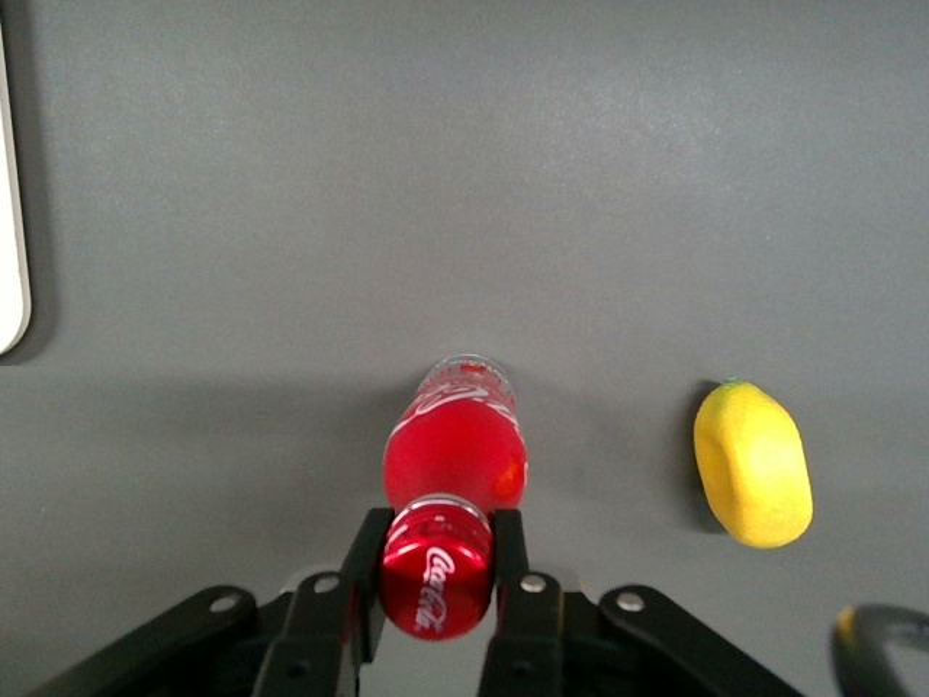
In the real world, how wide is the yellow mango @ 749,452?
Looks like 2.1 in.
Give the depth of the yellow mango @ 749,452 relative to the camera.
Close to 10.6 in.
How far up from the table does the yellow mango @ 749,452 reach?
Its top is 1.9 in up.
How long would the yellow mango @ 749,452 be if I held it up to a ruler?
3.3 in, roughly.
